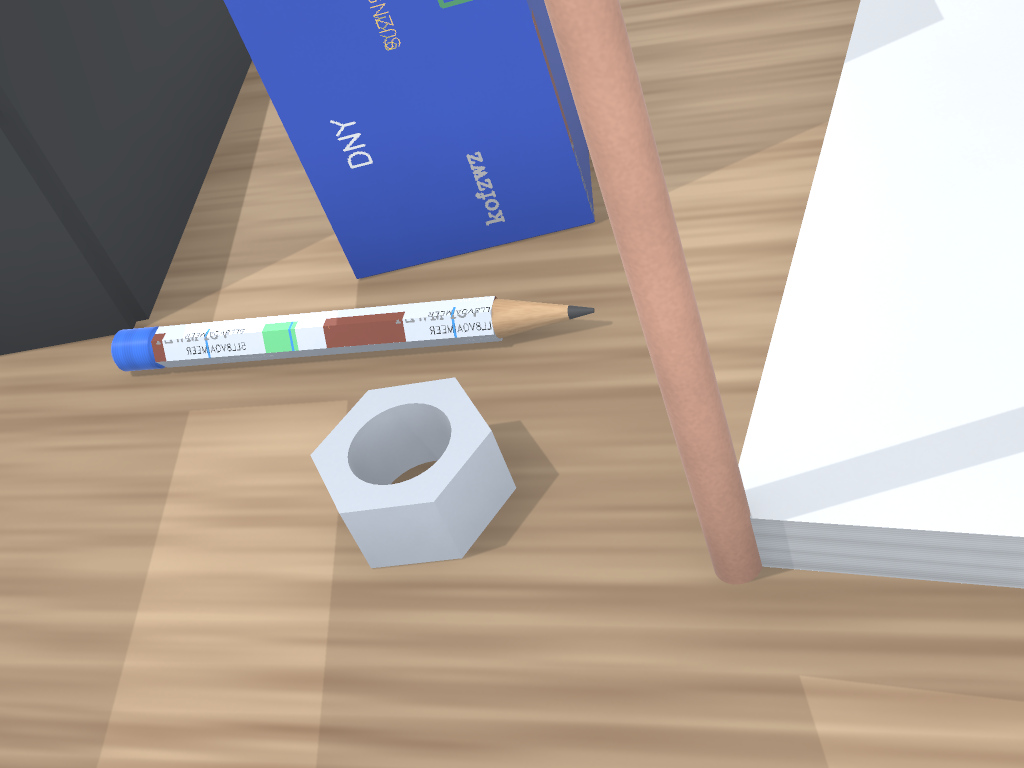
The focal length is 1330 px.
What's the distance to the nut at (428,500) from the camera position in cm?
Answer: 24.0 cm
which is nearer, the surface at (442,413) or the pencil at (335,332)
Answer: the surface at (442,413)
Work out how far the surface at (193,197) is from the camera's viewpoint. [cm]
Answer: 37.2 cm
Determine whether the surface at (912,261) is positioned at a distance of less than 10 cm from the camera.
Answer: no
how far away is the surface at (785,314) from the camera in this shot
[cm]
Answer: 25.4 cm
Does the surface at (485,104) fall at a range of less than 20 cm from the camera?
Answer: no
